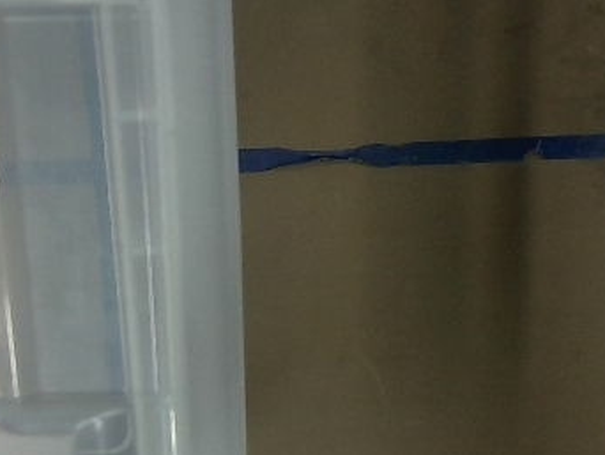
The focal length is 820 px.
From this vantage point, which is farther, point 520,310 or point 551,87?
point 520,310

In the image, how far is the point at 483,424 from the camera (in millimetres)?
373

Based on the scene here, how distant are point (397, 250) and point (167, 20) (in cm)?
20.1

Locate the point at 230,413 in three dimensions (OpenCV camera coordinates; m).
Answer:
(-0.017, 0.045, 0.196)

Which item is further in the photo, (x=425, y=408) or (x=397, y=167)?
(x=425, y=408)

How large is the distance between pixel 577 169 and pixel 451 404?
0.383 ft

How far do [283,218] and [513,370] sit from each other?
0.124 meters

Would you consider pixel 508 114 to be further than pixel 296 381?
No

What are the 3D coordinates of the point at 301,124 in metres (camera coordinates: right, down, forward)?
(0.000, -0.042, 0.336)

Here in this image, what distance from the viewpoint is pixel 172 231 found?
17.9cm

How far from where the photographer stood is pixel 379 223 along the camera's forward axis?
34.8 centimetres

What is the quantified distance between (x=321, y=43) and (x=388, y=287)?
108 mm

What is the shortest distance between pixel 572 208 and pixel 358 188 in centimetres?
9.1

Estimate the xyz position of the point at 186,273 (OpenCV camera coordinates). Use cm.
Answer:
(-2.6, 1.0, 18.1)

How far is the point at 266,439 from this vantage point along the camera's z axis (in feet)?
1.214

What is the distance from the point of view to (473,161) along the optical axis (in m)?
0.343

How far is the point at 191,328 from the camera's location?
7.27 inches

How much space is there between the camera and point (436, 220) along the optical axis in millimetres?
348

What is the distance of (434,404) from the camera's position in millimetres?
370

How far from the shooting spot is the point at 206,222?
0.592 feet
